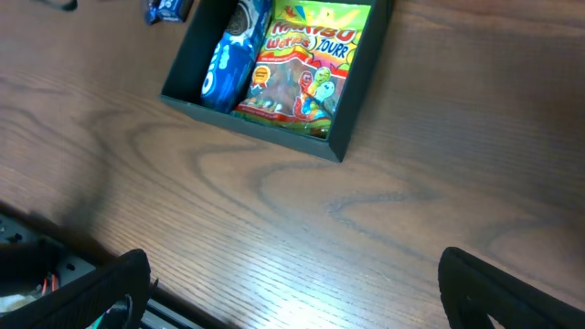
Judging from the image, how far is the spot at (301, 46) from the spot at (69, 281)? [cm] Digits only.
40.4
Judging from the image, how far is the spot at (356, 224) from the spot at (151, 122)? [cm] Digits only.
31.2
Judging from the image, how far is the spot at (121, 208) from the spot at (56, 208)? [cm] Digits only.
12.4
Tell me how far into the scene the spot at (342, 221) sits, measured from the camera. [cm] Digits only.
31.3
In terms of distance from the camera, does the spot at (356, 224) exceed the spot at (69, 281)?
no
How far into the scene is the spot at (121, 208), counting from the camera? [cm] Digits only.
40.2
